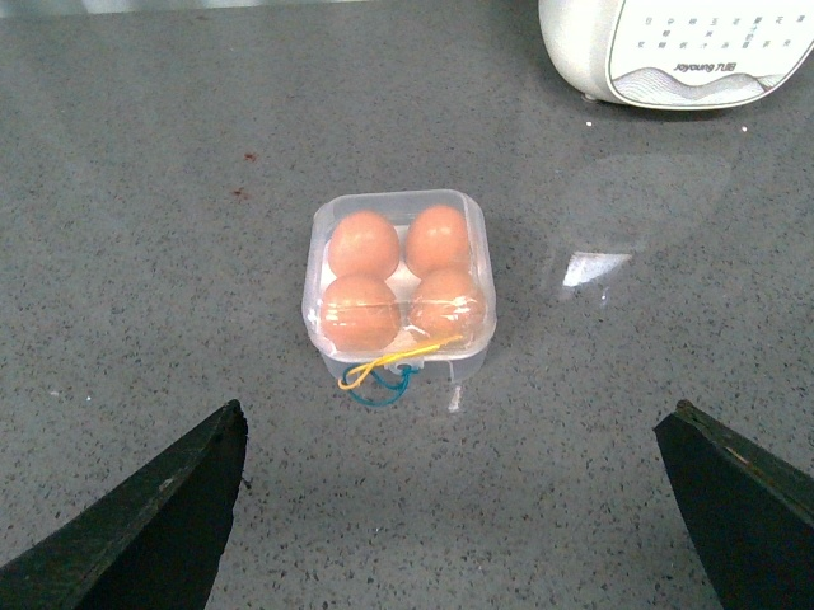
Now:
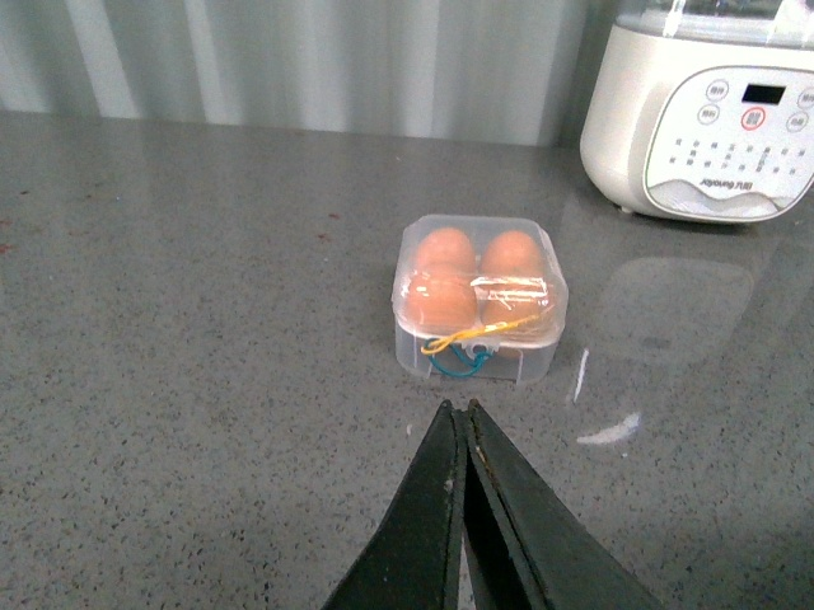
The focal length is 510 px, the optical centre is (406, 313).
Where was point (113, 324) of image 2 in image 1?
[23, 360]
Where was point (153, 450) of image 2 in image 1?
hidden
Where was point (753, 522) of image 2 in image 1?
[674, 525]
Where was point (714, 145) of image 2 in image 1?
[692, 21]
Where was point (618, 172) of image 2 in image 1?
[577, 57]
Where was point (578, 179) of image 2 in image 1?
[537, 50]
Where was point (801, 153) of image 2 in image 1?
[800, 19]
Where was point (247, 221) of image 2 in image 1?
[152, 180]
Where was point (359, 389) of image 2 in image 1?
[288, 413]
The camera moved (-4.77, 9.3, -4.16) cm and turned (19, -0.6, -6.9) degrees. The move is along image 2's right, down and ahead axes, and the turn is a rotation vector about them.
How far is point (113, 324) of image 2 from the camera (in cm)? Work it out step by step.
In image 1: (23, 360)
Lens distortion: small
Without the rotation = (23, 360) rotated by (-19, 0.6, 6.9) degrees = (-10, 489)
Shift in y = 489 - 324 = 165 px
Pixels from centre = 489 - 313 = 176 px
Depth = (focal length * move down - pixels from centre * move ahead) / shift = (510 * 9.3 - 176 * (-4.16)) / 165 = (4743 - (-732.16)) / 165 = 5475.16 / 165 = 33.2 cm
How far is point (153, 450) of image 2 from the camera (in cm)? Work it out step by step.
In image 1: hidden, so can't triangulate
Depth by eye ≈ 25.0 cm
